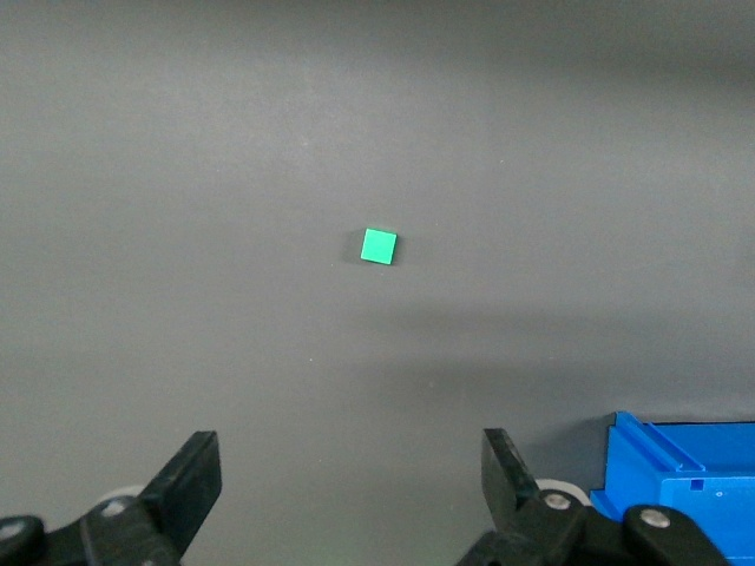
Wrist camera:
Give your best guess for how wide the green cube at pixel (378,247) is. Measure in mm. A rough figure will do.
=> About 35 mm.
